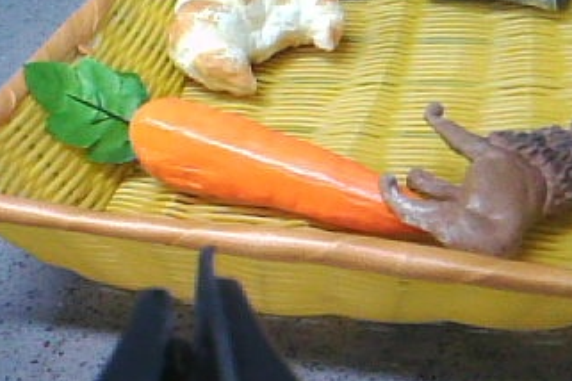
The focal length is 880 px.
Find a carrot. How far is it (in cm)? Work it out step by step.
Pixel: (209, 152)
Edge pixels: (128, 129), (384, 202)
Size in the image = √((384 − 128)² + (202 − 129)²) = 266 px
Physical size ≈ 11.4 cm
Depth = focal length × physical size ÷ size in the image = 880 × 11.4 ÷ 266 = 37.7 cm
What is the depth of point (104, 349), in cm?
34.2
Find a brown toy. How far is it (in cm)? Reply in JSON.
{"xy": [530, 177], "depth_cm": 33.1}
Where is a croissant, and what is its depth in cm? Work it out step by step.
Pixel: (241, 13)
Edge pixels: (172, 26), (341, 32)
Size in the image = √((341 − 172)² + (32 − 26)²) = 169 px
Physical size ≈ 9.2 cm
Depth = focal length × physical size ÷ size in the image = 880 × 9.2 ÷ 169 = 47.9 cm
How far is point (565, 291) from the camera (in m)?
0.26
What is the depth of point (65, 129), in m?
0.40
